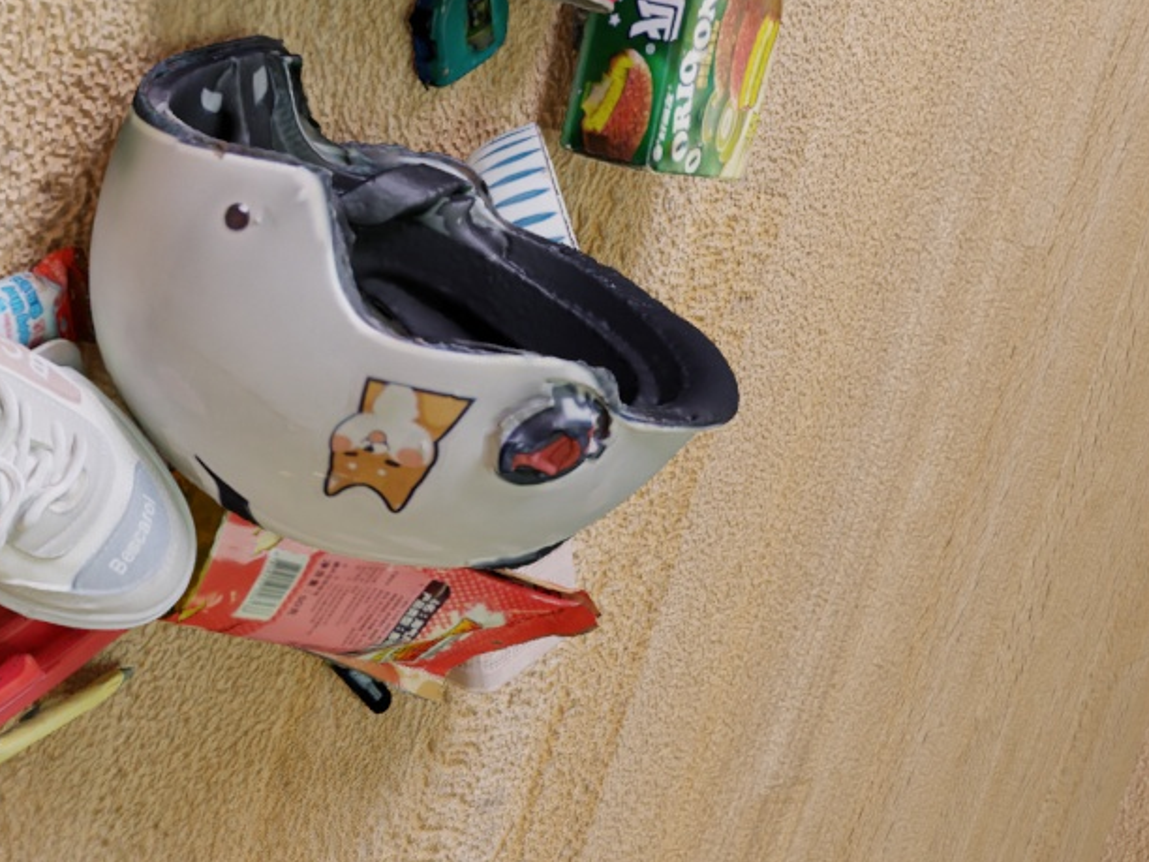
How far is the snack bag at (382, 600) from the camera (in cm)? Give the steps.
Endpoints: (186, 592), (596, 625)
Real size ≈ 19.3 cm
Size in pixels = √((596 − 186)² + (625 − 592)²) = 411 px
Focal length ≈ 1720 px
Distance from the camera = focal length × real size / size in pixels = 1720 × 19.3 / 411 = 80.8 cm
